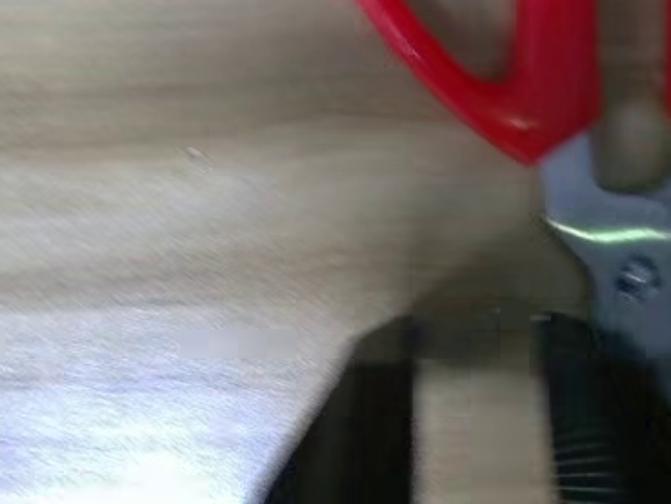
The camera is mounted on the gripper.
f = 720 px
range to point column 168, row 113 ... 0.10 meters
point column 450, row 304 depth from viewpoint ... 0.10 meters
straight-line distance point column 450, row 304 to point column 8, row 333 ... 0.06 meters
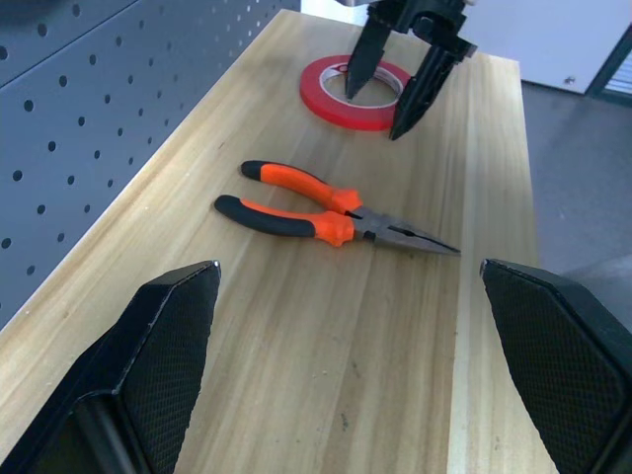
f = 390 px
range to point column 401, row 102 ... 0.32 meters
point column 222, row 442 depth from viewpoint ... 0.18 meters
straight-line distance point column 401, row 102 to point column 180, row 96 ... 0.18 meters
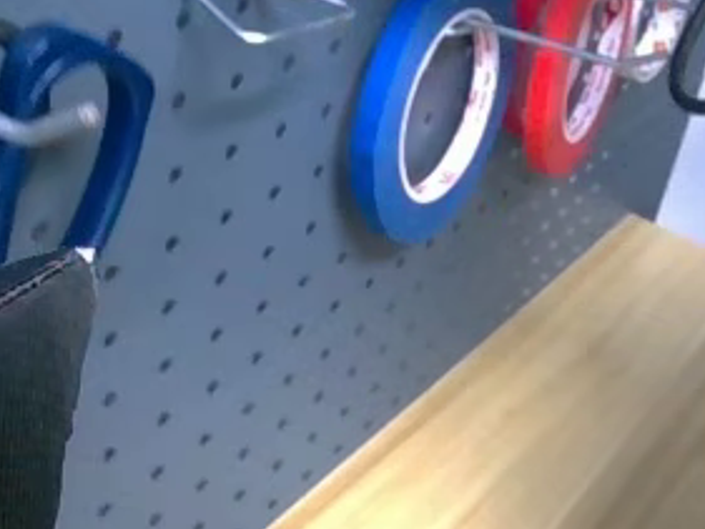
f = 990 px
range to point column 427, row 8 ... 0.35 meters
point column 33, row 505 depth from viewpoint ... 0.09 meters
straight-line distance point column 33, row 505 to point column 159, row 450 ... 0.29 meters
